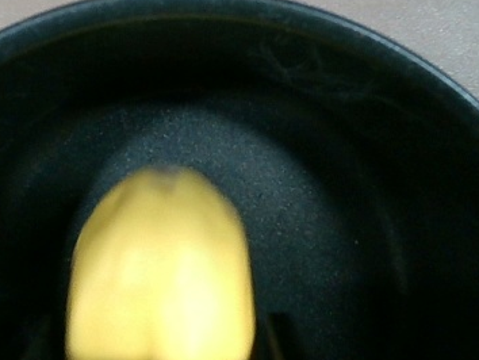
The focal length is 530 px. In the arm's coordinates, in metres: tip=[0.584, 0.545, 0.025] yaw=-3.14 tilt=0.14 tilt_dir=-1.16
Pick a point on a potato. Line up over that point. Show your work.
Potato: at (157, 291)
Spot straight below the gripper: (159, 334)
Gap right in the image ≈ 0.004 m
Gap up in the image ≈ 0.023 m
Image right, in the arm's axes = (cos(yaw), sin(yaw)) = (cos(-3.14), sin(-3.14)) = (-1.000, -0.002)
Image up, in the arm's axes = (-sin(yaw), cos(yaw)) = (0.002, -1.000)
Move = gap right * image right + gap up * image up = 0.004 * (-1.000, -0.002) + 0.023 * (0.002, -1.000) = (-0.004, -0.023) m
New position = tip + move = (0.584, 0.545) + (-0.004, -0.023) = (0.580, 0.522) m
Distance to move = sqrt((-0.004)^2 + (-0.023)^2) = 0.023 m
Lined up before the move (within 0.02 m)? 0.023 >= 0.02, so no
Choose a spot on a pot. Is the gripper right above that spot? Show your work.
Pot: at (380, 157)
Spot straight below the gripper: (159, 334)
Gap right in the image ≈ 0.071 m
Gap up in the image ≈ 0.054 m
Image right, in the arm's axes = (cos(yaw), sin(yaw)) = (cos(-3.14), sin(-3.14)) = (-1.000, -0.002)
Image up, in the arm's axes = (-sin(yaw), cos(yaw)) = (0.002, -1.000)
Move = gap right * image right + gap up * image up = 0.071 * (-1.000, -0.002) + 0.054 * (0.002, -1.000) = (-0.071, -0.054) m
New position = tip + move = (0.584, 0.545) + (-0.071, -0.054) = (0.513, 0.491) m
Distance to move = sqrt((-0.071)^2 + (-0.054)^2) = 0.089 m
Lined up (within 0.02 m)? 0.089 >= 0.02, so no
